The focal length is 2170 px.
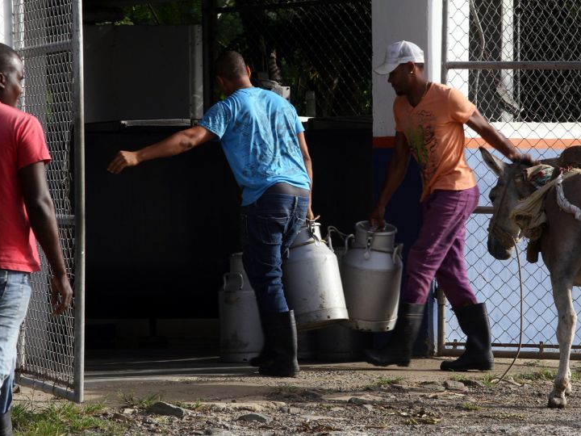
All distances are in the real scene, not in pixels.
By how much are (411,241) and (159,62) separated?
8.85 metres

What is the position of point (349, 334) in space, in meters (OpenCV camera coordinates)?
(0.43, 0.84, 15.62)

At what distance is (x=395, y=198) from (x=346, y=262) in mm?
1074

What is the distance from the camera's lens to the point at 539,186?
12.6 meters

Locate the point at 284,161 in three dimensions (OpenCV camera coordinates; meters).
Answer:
(-0.04, -0.37, 13.96)

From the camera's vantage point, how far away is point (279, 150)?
549 inches

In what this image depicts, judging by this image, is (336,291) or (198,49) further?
(198,49)

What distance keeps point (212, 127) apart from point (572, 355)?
11.4 feet

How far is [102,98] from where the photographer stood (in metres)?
23.9

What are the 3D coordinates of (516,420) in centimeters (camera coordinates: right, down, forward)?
(120, 108, 1153)

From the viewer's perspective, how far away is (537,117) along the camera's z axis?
708 inches

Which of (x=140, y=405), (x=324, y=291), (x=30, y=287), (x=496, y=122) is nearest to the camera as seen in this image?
(x=30, y=287)

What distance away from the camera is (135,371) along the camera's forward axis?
15192 millimetres

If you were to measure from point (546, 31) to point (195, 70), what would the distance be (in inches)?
266

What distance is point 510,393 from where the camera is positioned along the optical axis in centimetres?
1321

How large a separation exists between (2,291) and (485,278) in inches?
321

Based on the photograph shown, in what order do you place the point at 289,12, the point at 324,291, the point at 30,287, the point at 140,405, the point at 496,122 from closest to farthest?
the point at 30,287 < the point at 140,405 < the point at 324,291 < the point at 496,122 < the point at 289,12

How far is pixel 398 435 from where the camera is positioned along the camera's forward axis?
1081cm

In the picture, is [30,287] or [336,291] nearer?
[30,287]

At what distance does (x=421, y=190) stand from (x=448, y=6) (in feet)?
4.36

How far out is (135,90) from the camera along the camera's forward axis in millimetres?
24204

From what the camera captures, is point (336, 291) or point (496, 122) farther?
point (496, 122)

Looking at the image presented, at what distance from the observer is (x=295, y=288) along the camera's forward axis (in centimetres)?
1430
